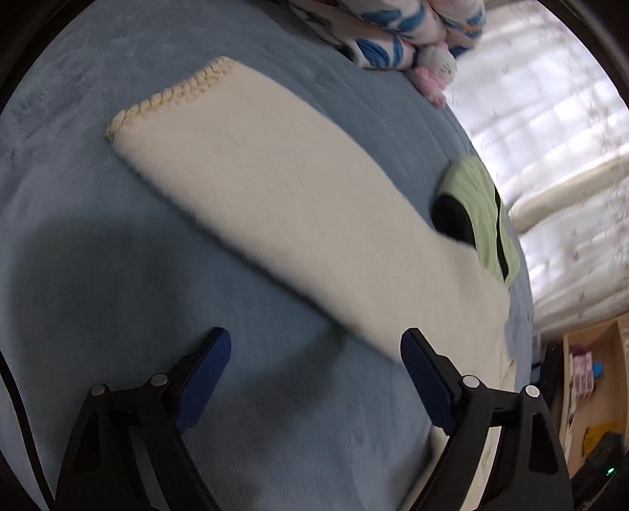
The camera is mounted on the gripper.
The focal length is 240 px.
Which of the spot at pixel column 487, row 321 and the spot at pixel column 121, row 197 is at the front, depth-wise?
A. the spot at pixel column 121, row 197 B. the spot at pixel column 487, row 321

A

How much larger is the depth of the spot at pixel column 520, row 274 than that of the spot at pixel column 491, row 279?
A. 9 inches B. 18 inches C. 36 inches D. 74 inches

B

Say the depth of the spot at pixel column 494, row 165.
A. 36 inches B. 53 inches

A

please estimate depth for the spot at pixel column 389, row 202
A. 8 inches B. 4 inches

A

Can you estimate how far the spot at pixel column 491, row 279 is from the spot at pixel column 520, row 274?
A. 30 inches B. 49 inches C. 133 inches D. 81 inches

A

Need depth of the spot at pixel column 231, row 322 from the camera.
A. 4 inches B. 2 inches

A

